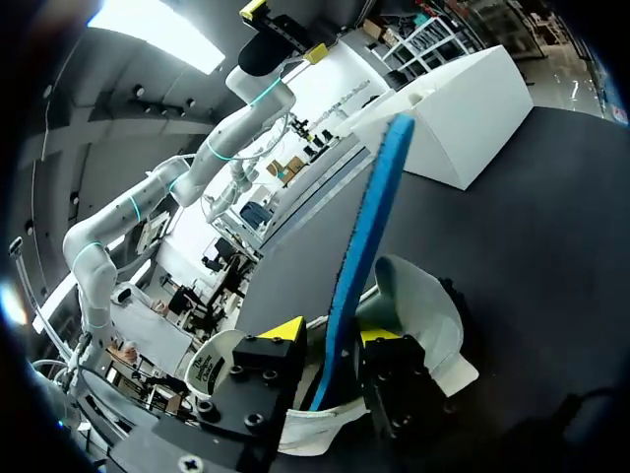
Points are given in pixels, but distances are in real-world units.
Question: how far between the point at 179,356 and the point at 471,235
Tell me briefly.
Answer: I'd say 1492 mm.

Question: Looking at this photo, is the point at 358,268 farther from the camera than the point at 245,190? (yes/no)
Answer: No

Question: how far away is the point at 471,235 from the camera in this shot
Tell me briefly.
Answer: Its depth is about 203 mm.

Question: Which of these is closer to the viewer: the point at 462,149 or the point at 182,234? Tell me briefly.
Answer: The point at 462,149 is the nearer one.

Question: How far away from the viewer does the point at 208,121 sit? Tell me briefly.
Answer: 3282 mm, roughly.

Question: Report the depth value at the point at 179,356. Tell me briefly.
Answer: Roughly 895 mm.

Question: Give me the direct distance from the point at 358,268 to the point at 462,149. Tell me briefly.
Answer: Just about 257 mm.

